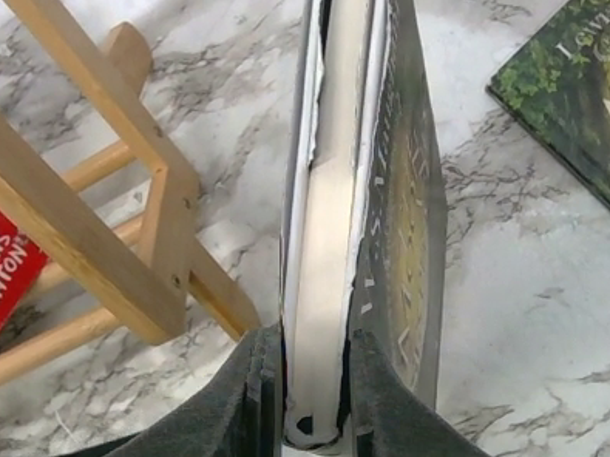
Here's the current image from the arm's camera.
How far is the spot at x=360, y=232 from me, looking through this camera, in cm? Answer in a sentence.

The estimated depth of the spot at x=360, y=232 from the camera is 13.7cm.

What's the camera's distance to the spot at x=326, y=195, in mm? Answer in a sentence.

The range from the camera to the spot at x=326, y=195 is 138mm.

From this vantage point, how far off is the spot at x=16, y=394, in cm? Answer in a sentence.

The distance between the lens and the spot at x=16, y=394 is 46.2cm.

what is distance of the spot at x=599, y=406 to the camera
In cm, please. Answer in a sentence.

Along the camera's viewing axis, the spot at x=599, y=406 is 34.8cm out.

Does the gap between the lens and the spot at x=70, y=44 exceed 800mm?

No.

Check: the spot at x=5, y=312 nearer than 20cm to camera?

No.

